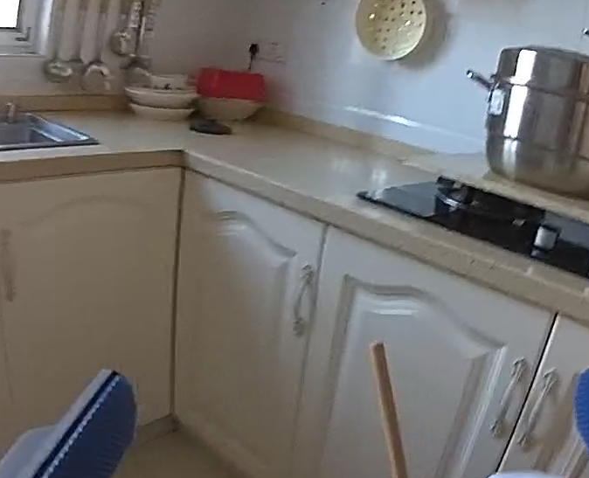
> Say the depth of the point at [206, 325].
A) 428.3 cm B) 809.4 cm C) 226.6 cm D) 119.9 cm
D
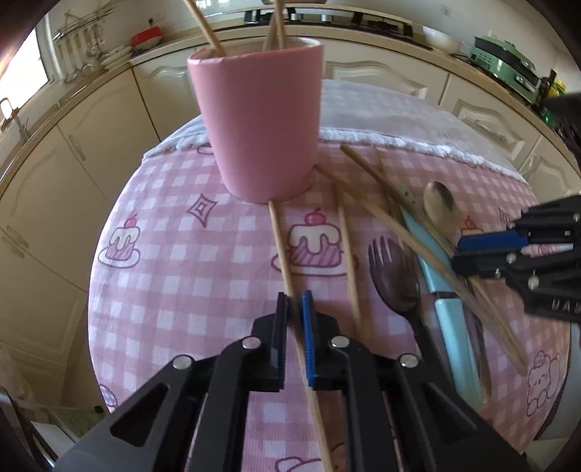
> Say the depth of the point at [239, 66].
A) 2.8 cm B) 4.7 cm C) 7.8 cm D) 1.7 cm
C
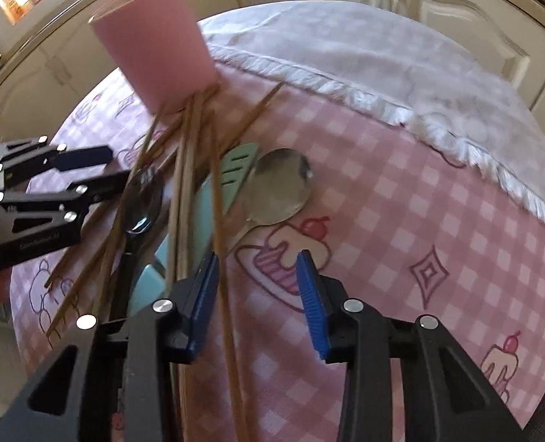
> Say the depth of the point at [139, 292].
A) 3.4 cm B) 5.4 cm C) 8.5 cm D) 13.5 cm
D
